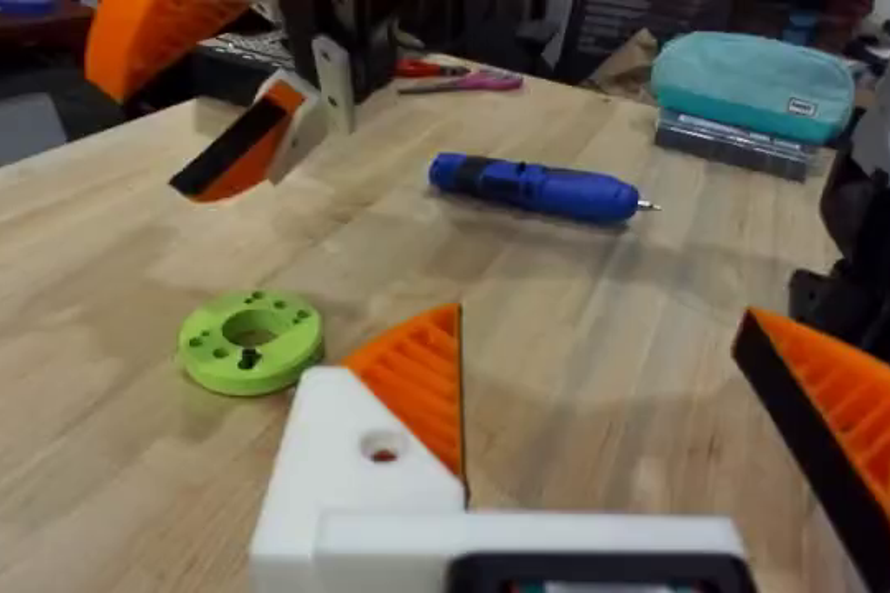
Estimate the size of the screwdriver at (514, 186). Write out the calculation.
Actual size ≈ 24.4 cm
Opposite edges: (429, 174), (659, 207)
Size in the image = √((659 - 429)² + (207 - 174)²) = 232 px
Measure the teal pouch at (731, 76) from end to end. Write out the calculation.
Actual size ≈ 23.1 cm
Opposite edges: (657, 59), (852, 106)
Size in the image = √((852 - 657)² + (106 - 59)²) = 201 px
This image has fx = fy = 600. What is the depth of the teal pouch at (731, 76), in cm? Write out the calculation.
Depth = focal length · actual size / size in the image = 600 · 23.1 / 201 = 69.0 cm
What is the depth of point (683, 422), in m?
0.39
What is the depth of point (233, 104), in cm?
73.3
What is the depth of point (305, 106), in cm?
34.3
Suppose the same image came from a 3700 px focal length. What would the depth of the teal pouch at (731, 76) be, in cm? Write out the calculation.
Depth = focal length · actual size / size in the image = 3700 · 23.1 / 201 = 425.2 cm
